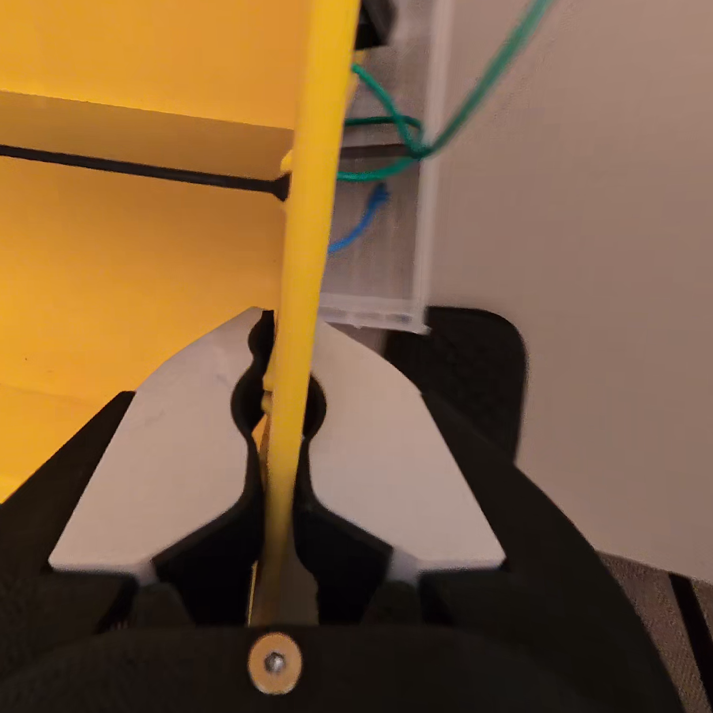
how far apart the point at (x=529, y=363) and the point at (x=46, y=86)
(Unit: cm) 40.6 centimeters
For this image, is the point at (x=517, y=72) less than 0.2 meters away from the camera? no
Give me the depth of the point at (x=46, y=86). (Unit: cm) 13.2 centimeters
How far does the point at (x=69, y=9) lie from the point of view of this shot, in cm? 12.2 centimeters
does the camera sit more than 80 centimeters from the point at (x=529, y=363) no
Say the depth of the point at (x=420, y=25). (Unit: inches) 15.4 inches
